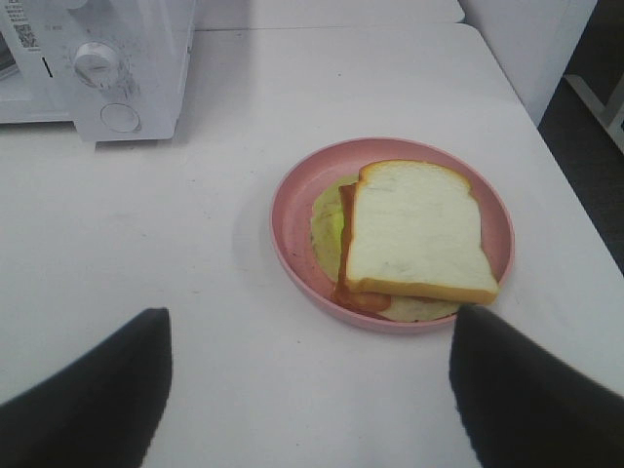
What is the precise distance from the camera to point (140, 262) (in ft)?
1.400

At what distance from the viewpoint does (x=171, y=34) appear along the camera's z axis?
51.0 centimetres

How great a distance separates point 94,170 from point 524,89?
494 millimetres

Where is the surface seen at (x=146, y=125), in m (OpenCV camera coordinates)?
(-0.166, -0.090, 0.494)

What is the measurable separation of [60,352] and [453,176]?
0.345m

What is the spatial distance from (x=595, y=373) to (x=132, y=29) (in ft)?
1.504

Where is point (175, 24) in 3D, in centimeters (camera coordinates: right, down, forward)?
(-14.7, -20.5, 52.9)

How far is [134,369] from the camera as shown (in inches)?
3.74

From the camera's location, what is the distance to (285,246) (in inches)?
16.74

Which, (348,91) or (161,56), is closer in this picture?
(161,56)

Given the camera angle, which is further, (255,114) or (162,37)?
(255,114)

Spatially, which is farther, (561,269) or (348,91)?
(348,91)

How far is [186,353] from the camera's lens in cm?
37.2

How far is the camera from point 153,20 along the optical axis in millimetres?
442

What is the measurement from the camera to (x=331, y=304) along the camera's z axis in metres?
0.365

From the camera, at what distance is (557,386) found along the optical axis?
0.267 ft

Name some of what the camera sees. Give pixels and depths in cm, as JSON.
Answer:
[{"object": "sandwich", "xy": [414, 229], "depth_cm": 38.4}, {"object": "pink plate", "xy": [293, 209], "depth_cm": 45.3}]

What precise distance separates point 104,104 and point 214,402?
29.8cm
